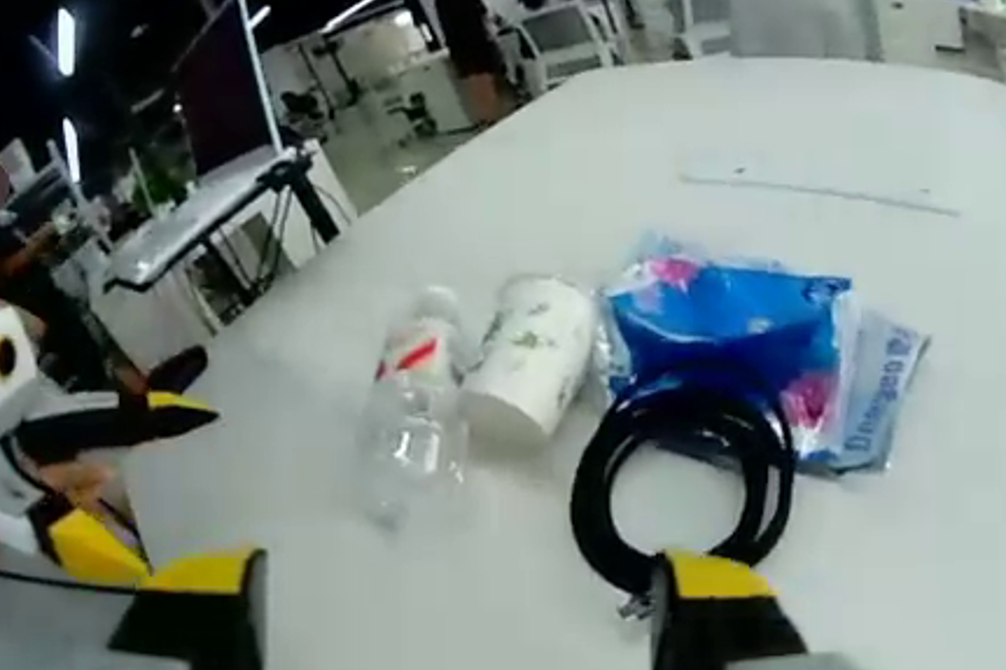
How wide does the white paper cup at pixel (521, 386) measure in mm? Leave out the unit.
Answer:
54
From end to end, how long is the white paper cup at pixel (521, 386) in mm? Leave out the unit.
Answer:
94
